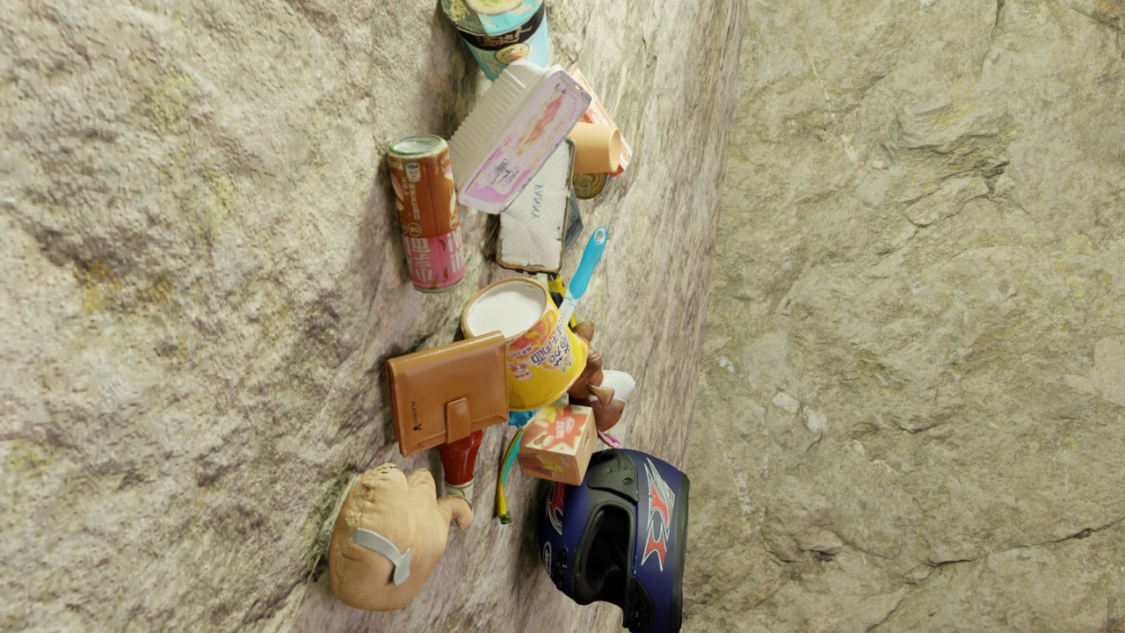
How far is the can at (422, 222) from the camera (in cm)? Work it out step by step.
Opposite edges: (415, 135), (440, 291)
Physical size ~ 15.4 cm
Size in the image = sqrt((440 - 415)**2 + (291 - 135)**2) = 158 px
Focal length ~ 810 px
Depth = focal length * physical size / size in the image = 810 * 15.4 / 158 = 78.9 cm
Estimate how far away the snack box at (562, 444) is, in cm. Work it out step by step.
Opposite edges: (556, 404), (556, 482)
Physical size ~ 11.8 cm
Size in the image = 482 - 404 = 78 px
Depth = focal length * physical size / size in the image = 810 * 11.8 / 78 = 122.5 cm
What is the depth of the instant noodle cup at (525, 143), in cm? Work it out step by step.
Opposite edges: (564, 69), (458, 200)
Physical size ~ 18.2 cm
Size in the image = sqrt((564 - 458)**2 + (200 - 69)**2) = 169 px
Depth = focal length * physical size / size in the image = 810 * 18.2 / 169 = 87.2 cm
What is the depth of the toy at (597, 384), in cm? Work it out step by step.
Opposite edges: (579, 322), (618, 447)
Physical size ~ 20.5 cm
Size in the image = sqrt((618 - 579)**2 + (447 - 322)**2) = 131 px
Depth = focal length * physical size / size in the image = 810 * 20.5 / 131 = 126.8 cm
